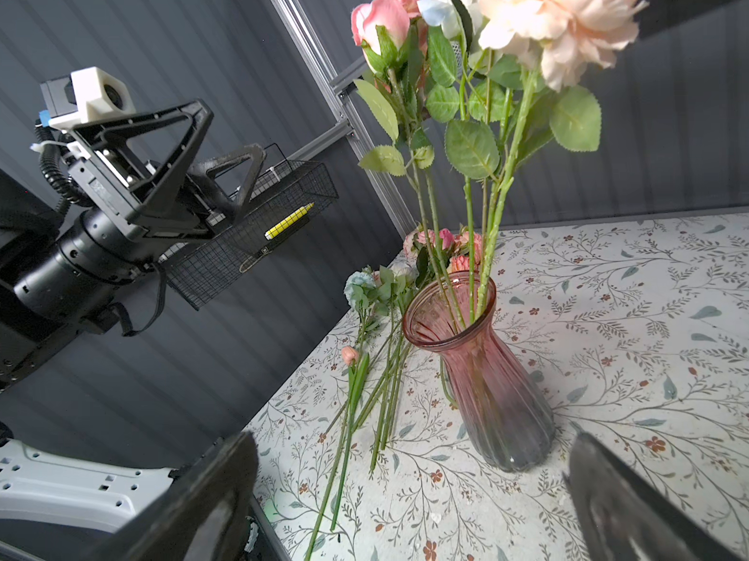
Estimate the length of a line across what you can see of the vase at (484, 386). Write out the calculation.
Real span ≈ 22.0 cm
Endpoints: (436, 281), (523, 469)
Span in the image = √((523 − 436)² + (469 − 281)²) = 207 px
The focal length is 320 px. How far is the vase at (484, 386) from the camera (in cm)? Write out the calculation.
Depth = focal length × real span ÷ span in the image = 320 × 22.0 ÷ 207 = 34.0 cm
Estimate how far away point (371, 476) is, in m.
0.47
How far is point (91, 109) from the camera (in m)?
0.25
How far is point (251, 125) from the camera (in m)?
0.76
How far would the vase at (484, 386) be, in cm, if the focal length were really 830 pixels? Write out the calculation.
Depth = focal length × real span ÷ span in the image = 830 × 22.0 ÷ 207 = 88.2 cm
